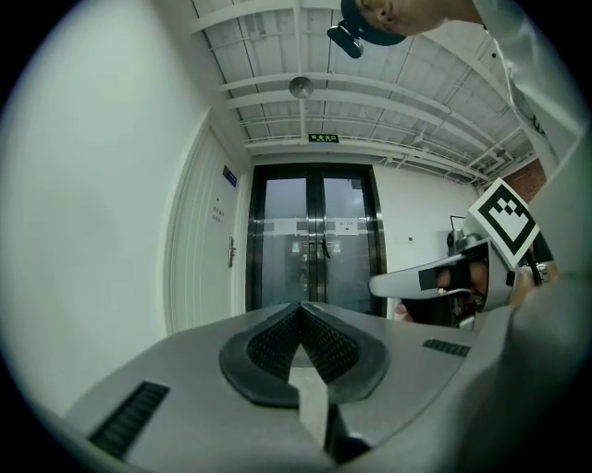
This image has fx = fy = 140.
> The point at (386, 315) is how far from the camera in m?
1.50
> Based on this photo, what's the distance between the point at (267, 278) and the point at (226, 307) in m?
0.67
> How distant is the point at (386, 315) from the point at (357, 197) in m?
1.70
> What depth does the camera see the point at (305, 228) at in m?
1.88
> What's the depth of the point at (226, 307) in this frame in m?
1.24
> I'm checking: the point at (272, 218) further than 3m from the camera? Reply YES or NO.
NO
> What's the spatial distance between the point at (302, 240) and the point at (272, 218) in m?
0.52
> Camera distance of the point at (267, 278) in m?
1.80
